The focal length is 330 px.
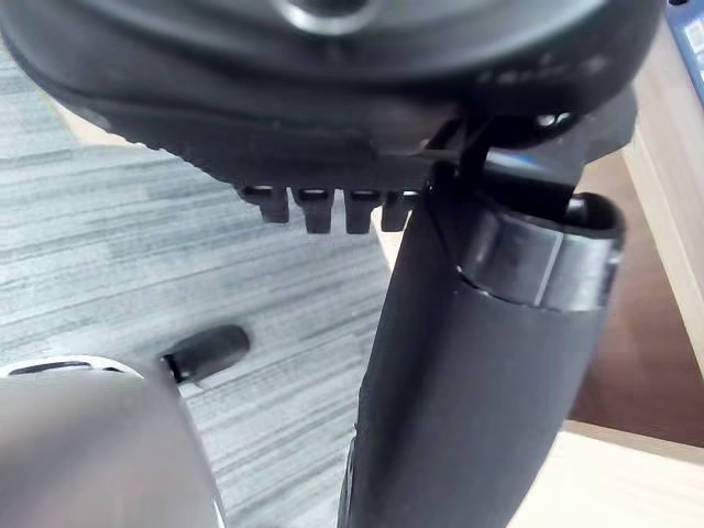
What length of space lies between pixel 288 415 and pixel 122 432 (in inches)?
17.47

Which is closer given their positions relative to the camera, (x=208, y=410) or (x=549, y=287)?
(x=549, y=287)

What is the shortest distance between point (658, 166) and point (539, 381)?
31.7 centimetres

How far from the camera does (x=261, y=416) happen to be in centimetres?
55.7

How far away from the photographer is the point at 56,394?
0.499 ft

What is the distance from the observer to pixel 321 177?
0.076 metres

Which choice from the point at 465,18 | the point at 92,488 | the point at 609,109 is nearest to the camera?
the point at 465,18

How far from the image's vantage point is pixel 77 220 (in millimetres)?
507

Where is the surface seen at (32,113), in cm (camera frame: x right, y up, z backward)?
(-52.2, 26.5, -50.6)

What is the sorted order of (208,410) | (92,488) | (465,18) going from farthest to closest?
(208,410)
(92,488)
(465,18)

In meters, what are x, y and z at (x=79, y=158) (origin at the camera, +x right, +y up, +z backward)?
(-0.452, 0.195, -0.520)

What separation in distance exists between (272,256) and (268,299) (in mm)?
79

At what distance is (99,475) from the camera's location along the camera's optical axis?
131 millimetres

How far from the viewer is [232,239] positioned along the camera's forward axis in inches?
22.90

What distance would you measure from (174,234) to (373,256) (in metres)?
0.358

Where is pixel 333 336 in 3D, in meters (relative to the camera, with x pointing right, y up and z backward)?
(-0.060, -0.102, -0.621)

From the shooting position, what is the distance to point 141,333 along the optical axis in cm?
51.4

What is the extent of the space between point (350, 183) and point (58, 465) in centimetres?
14.8

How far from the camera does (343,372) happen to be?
24.29 inches

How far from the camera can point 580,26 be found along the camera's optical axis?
0.035 meters

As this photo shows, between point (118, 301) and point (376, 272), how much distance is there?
43.8cm

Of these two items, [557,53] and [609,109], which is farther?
[609,109]
